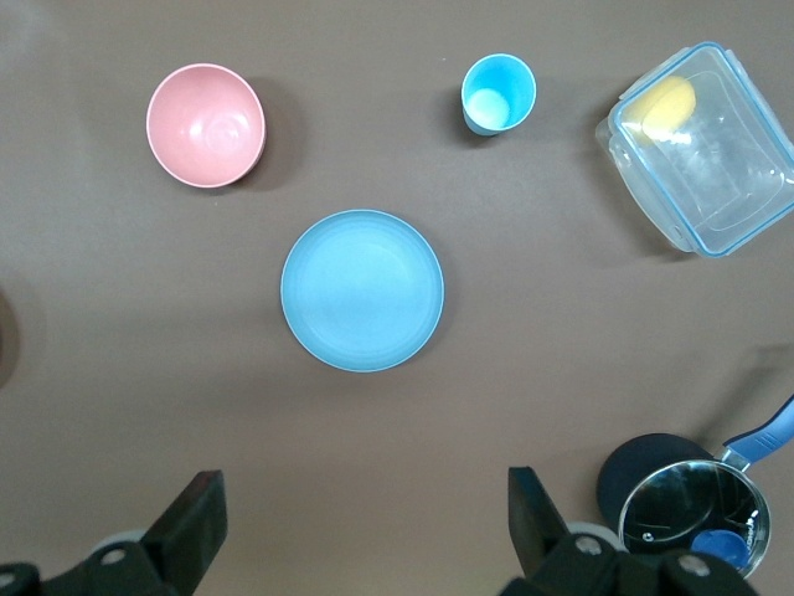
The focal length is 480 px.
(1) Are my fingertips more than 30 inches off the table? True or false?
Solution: false
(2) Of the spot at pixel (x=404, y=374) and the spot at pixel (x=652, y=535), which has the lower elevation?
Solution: the spot at pixel (x=404, y=374)
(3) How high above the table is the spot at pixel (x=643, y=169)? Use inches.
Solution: approx. 3.1 inches
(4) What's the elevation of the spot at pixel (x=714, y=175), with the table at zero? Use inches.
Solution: approx. 1.6 inches
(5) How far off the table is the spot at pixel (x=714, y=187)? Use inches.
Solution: approx. 1.6 inches
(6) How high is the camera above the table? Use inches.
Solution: approx. 23.6 inches
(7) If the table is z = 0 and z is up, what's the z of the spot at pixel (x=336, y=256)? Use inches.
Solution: approx. 0.0 inches
